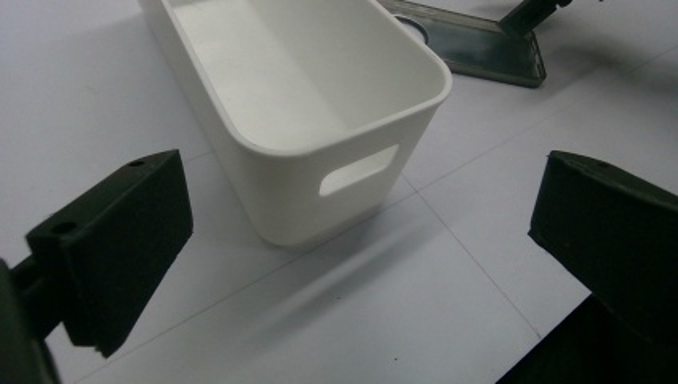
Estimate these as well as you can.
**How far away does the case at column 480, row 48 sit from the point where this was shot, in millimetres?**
Its depth is about 314 mm.

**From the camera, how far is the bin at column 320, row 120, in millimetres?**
The depth is 249 mm.

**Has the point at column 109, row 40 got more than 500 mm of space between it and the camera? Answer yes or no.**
no

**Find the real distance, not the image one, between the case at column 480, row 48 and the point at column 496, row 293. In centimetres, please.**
My estimate is 22.6 cm.

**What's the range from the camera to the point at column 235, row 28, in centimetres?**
It's 29.6 cm away.

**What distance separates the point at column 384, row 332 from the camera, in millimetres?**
177 mm or so.

